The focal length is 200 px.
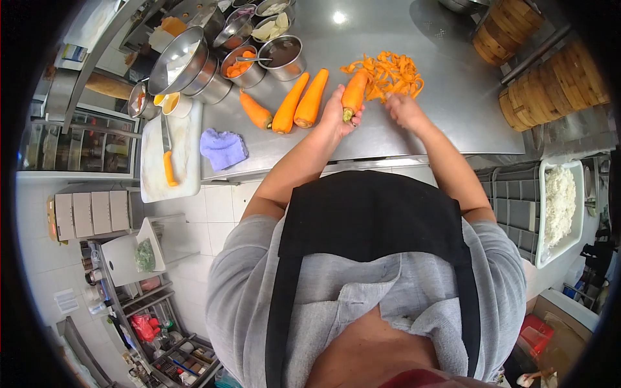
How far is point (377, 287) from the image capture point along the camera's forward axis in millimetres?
137

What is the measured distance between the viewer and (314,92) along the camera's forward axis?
1.441 ft

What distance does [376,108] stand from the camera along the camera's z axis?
46.7 cm

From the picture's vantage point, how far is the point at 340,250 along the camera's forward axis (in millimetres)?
180

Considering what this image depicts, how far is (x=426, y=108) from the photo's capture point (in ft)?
1.409

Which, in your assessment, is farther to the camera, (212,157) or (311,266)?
(212,157)

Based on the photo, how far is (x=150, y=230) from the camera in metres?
1.088

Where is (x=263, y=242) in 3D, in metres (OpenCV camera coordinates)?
(-0.066, 0.055, 0.219)

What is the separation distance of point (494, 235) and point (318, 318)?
0.237 meters

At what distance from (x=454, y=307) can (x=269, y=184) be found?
1.104ft

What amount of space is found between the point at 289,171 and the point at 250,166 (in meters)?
0.202

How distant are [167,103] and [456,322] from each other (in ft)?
2.854

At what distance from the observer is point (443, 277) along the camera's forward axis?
149 mm

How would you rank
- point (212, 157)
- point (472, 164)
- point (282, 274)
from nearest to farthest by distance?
point (282, 274), point (212, 157), point (472, 164)

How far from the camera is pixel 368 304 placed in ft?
0.444

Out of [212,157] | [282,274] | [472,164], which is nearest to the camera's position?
[282,274]

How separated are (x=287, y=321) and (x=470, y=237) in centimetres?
20.9

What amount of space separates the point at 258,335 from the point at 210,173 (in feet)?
1.769

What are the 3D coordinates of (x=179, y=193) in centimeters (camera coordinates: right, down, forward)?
(-47.1, -0.5, 54.0)

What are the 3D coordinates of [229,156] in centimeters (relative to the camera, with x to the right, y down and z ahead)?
(-25.0, -10.9, 49.9)

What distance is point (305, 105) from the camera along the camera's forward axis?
1.423 feet

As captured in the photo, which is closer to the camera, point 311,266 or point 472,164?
point 311,266

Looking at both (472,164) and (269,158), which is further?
(472,164)
